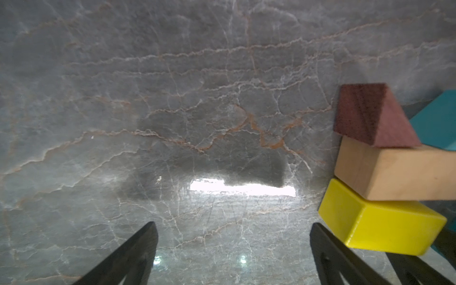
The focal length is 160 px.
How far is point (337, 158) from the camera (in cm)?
11.2
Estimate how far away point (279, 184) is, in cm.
11.4
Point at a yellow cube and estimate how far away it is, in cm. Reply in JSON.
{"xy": [396, 227], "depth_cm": 9.3}
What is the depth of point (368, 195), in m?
0.09
